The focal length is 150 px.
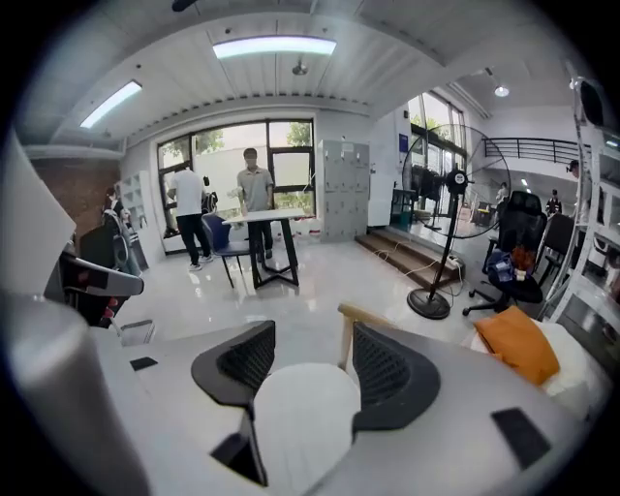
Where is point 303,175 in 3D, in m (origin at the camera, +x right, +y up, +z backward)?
(-0.274, 1.701, -3.220)

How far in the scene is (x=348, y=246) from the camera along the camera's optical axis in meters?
2.773

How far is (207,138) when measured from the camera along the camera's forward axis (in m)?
2.361

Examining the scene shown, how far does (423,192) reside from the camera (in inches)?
134.75

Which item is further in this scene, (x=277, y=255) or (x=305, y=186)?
(x=305, y=186)

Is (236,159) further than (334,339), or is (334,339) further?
(236,159)

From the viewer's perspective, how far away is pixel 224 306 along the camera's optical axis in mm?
1266

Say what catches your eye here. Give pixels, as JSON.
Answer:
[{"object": "cushion", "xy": [304, 416]}]

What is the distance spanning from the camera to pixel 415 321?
40.44 inches

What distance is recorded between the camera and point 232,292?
4.898 ft

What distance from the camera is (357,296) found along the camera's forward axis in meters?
1.394

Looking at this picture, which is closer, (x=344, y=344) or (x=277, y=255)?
(x=344, y=344)

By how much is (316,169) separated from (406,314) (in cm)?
314.0

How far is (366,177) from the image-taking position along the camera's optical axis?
271.4 centimetres

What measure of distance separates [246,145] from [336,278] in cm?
329.6

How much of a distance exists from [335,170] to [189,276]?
9.943ft

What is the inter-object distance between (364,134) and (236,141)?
9.519 feet

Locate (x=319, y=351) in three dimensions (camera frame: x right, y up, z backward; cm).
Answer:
(2.5, -69.3, -87.3)
